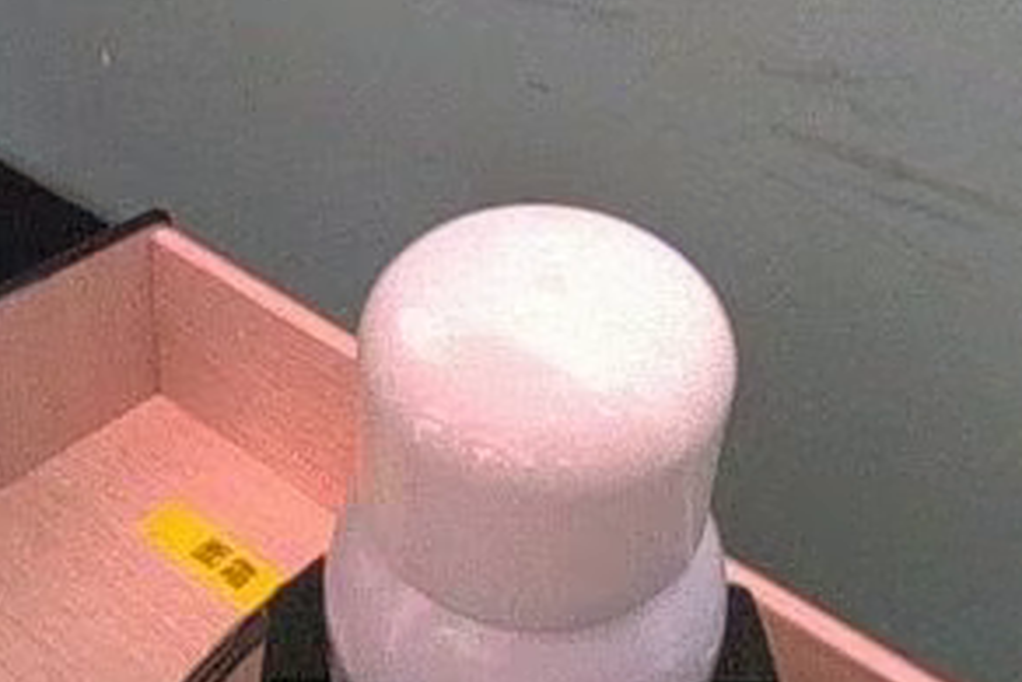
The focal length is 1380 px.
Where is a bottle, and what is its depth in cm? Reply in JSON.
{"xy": [523, 561], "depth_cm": 11.7}
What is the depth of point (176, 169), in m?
0.550
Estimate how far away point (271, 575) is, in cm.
32.6
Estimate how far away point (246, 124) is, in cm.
50.8
